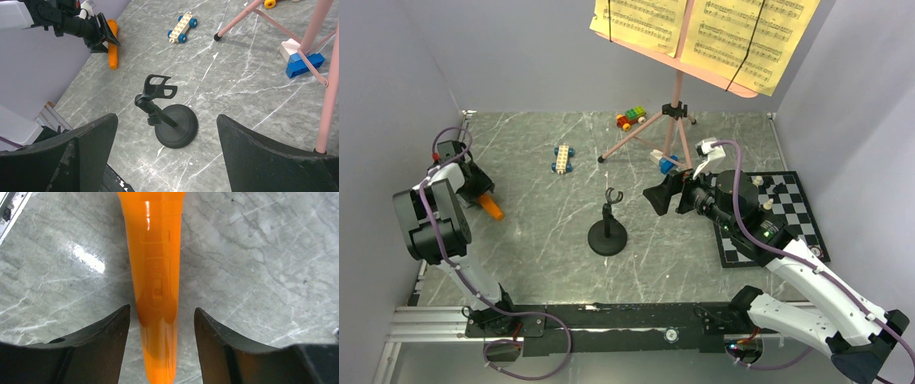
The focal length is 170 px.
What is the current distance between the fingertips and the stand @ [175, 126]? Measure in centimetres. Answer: 29.4
